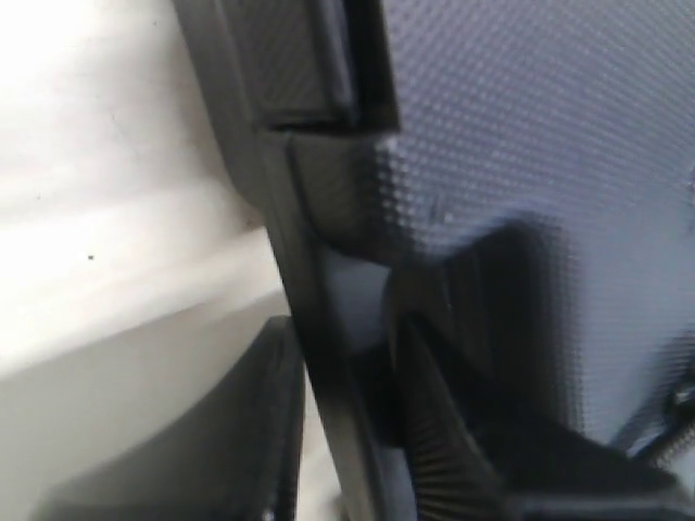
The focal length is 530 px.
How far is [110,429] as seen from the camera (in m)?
0.128

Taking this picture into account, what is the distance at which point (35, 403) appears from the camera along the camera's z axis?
4.65 inches

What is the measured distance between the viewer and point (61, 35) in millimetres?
113

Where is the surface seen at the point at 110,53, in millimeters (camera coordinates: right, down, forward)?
(-52, -40, 119)

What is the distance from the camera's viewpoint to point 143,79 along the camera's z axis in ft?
0.403

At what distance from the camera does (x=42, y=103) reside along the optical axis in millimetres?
113

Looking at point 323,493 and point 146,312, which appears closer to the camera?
point 146,312

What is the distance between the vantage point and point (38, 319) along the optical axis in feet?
0.384

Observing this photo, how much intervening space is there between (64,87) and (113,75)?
0.034ft

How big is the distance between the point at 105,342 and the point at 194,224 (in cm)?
3.4

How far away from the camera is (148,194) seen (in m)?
0.127

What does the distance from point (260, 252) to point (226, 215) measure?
14mm

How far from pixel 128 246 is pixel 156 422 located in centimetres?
4.5

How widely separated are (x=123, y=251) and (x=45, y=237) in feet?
0.053

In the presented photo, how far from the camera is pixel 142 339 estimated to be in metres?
0.130

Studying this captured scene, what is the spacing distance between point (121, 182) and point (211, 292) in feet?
0.115

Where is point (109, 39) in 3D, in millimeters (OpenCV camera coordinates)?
(-52, -43, 118)

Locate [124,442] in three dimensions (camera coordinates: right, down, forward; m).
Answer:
(-0.053, 0.050, 0.130)

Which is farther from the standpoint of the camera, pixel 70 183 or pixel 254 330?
pixel 254 330

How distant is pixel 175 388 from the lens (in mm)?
136

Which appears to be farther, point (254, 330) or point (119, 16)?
point (254, 330)
